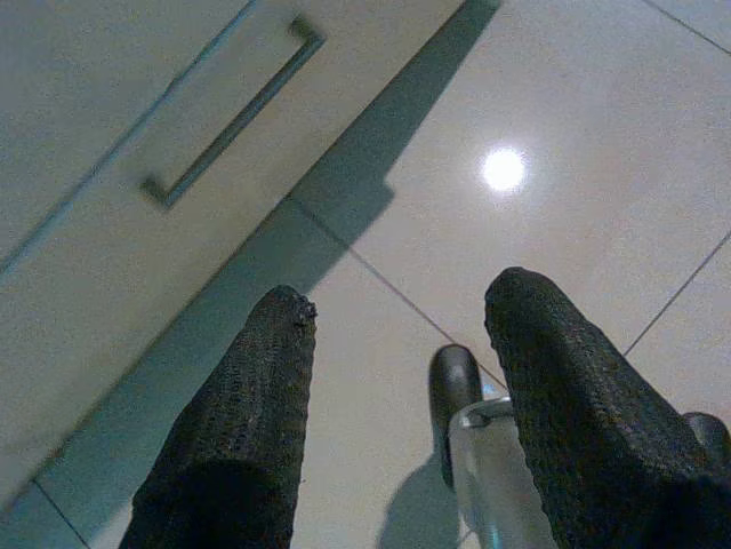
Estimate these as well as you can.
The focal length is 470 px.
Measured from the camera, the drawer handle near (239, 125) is 36.8 cm away.
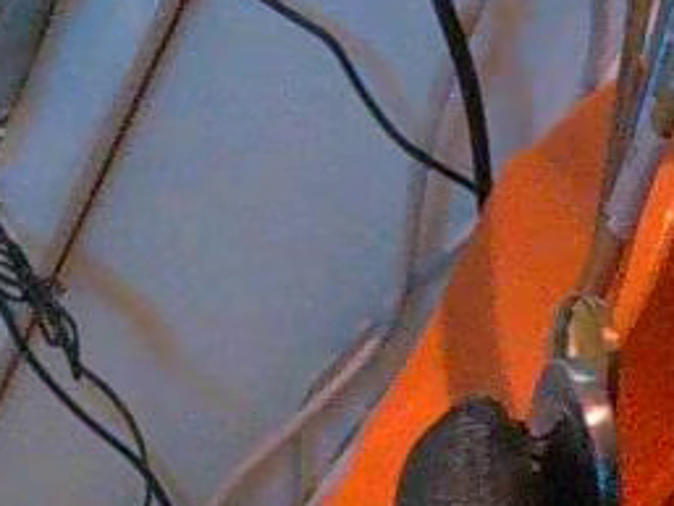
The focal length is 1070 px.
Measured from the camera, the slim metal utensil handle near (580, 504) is 9.3 cm away.
